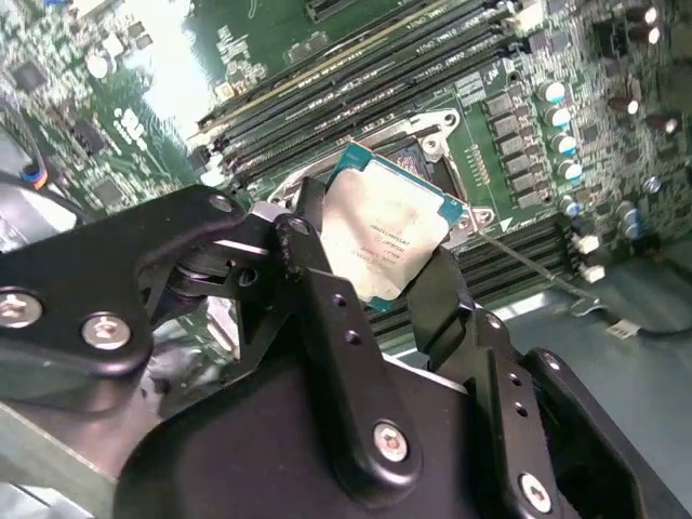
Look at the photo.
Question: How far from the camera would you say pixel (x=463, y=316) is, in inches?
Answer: 5 inches.

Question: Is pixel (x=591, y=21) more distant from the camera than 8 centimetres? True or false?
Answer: True.

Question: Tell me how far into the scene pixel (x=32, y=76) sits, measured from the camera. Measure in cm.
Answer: 19 centimetres.

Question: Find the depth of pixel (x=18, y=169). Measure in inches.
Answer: 9 inches.

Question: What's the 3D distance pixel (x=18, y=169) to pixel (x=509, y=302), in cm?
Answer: 28 centimetres.

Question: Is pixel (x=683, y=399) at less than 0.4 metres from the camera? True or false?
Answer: True.

